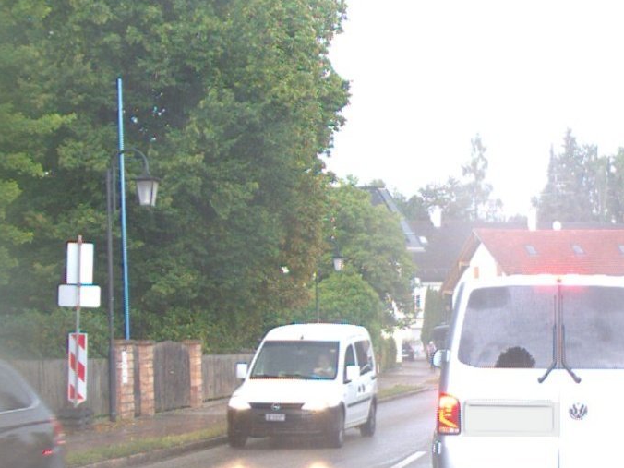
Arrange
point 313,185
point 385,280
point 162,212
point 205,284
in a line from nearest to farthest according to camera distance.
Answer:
point 162,212
point 205,284
point 313,185
point 385,280

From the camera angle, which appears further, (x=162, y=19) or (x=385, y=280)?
(x=385, y=280)

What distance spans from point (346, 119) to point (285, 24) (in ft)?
23.5

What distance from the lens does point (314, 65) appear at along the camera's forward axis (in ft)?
132

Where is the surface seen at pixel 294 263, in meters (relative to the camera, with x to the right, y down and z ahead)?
(-0.46, 0.75, 39.52)

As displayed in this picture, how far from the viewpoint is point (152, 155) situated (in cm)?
3161

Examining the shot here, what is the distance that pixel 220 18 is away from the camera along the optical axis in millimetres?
34833

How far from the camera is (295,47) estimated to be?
39161 mm

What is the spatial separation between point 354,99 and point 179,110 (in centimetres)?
1010

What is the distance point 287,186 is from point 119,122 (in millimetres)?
4209

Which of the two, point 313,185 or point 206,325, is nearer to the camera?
point 206,325

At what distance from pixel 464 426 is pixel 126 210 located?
20442 mm

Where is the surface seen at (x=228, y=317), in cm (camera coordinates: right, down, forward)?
(-212, 203, 3853)

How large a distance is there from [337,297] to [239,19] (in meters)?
30.9

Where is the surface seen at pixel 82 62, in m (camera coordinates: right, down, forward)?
(-4.64, -3.33, 31.57)

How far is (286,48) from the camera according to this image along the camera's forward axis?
39.1 metres

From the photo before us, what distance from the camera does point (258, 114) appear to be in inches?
1315

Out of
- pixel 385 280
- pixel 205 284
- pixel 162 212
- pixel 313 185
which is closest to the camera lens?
pixel 162 212

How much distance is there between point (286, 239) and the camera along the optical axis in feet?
133

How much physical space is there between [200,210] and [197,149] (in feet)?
7.65

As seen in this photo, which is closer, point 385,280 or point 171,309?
point 171,309

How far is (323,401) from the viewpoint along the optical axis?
21.8 metres

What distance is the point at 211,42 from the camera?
33.0 m
